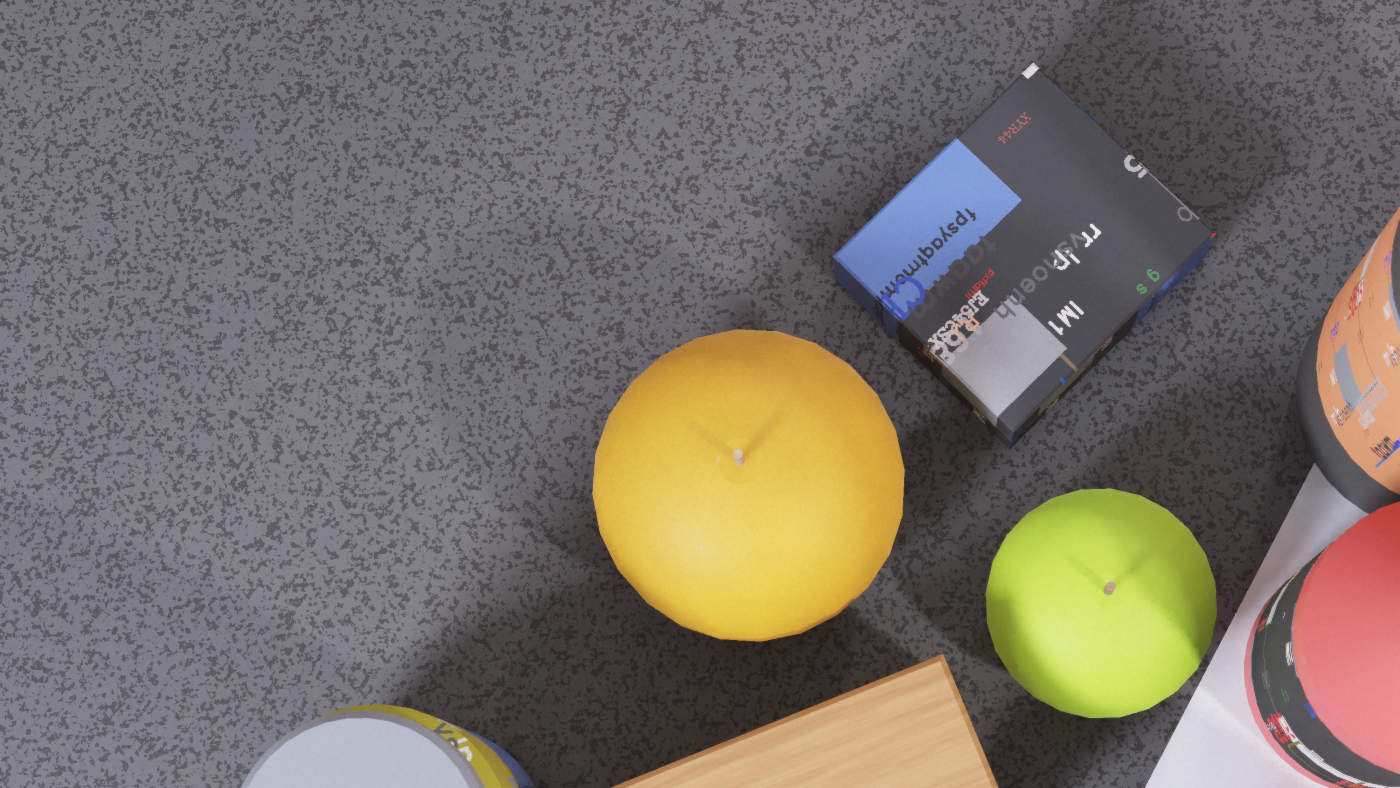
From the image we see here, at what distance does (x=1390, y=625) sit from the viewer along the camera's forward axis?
1.964 ft

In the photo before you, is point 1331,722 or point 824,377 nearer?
point 1331,722

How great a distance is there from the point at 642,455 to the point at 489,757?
87 mm

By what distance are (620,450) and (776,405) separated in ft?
0.14

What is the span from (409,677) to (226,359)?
0.11 m

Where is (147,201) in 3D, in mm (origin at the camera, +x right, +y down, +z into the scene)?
(-164, -57, 783)

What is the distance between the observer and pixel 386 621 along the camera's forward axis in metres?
0.75

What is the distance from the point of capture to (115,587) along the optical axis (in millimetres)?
762

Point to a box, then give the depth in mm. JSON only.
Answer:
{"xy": [1022, 255], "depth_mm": 730}

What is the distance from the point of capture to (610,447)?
69.7 centimetres

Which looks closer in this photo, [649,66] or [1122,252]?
[1122,252]

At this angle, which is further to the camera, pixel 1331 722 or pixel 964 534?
pixel 964 534

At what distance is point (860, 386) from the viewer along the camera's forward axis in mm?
700

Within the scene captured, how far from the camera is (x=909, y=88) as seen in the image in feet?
2.53

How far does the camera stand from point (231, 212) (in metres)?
0.78

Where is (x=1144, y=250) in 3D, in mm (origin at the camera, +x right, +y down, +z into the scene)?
(123, -40, 728)

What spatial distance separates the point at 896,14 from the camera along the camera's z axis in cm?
77.6

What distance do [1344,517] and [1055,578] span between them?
0.10m
